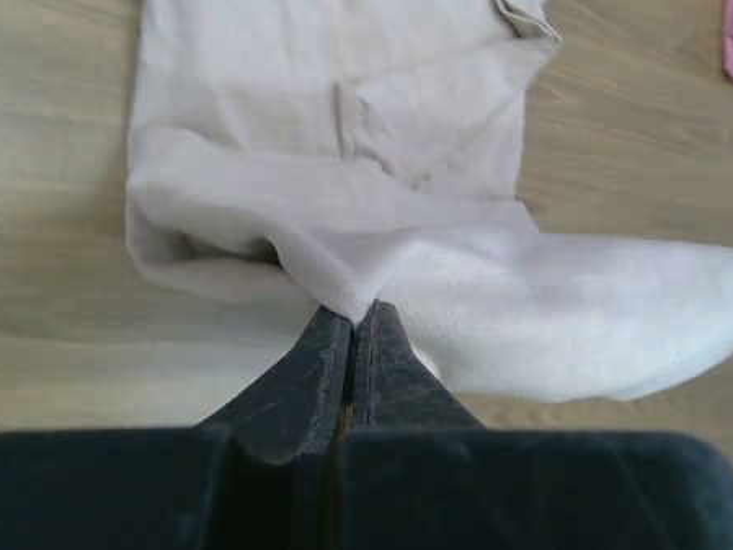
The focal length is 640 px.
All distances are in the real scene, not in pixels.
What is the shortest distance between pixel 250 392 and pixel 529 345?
9.9 centimetres

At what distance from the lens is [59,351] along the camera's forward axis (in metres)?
0.27

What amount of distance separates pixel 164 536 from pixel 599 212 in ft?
1.45

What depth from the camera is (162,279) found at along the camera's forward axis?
0.27 m

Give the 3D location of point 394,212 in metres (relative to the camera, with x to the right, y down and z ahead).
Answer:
(0.014, -0.030, 0.310)

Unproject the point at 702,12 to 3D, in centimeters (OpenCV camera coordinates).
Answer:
(26.0, -20.3, 47.2)

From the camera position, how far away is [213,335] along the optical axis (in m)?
0.30

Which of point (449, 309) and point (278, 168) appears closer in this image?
point (449, 309)

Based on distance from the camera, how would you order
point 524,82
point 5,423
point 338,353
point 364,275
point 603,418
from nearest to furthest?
point 338,353 → point 364,275 → point 5,423 → point 524,82 → point 603,418

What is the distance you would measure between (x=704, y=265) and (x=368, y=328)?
0.471 ft

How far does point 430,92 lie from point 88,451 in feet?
1.08

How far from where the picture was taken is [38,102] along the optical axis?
0.26 meters

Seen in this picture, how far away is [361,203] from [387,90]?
0.220 feet

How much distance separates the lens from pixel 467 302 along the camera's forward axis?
16.0cm

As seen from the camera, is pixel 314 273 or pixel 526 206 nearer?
pixel 314 273

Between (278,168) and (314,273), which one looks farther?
(278,168)

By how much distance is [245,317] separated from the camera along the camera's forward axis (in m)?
0.31

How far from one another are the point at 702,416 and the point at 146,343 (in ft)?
1.49

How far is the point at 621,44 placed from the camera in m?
0.43

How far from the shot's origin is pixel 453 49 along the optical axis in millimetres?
350

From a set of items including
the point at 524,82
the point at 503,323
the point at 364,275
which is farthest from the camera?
the point at 524,82

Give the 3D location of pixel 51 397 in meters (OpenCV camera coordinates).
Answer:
(-0.131, 0.051, 0.272)

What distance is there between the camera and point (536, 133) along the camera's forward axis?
396 millimetres
